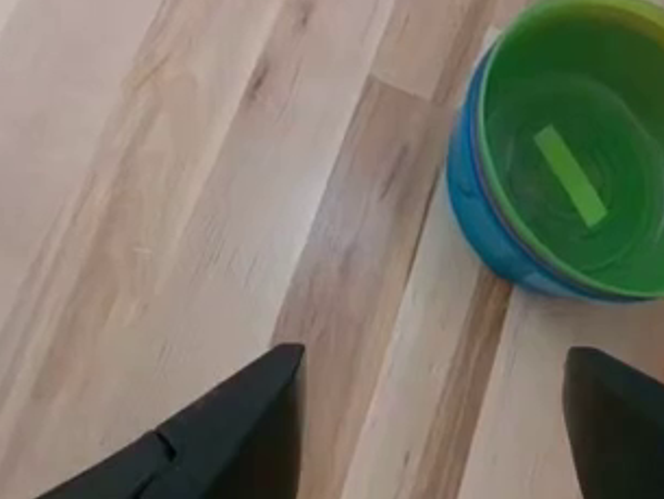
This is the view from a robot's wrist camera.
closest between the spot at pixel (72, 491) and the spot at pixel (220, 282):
the spot at pixel (72, 491)
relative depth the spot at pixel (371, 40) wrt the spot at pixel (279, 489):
21.8 centimeters
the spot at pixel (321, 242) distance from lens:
28.1 centimeters
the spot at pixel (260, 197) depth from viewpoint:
28.1 centimeters
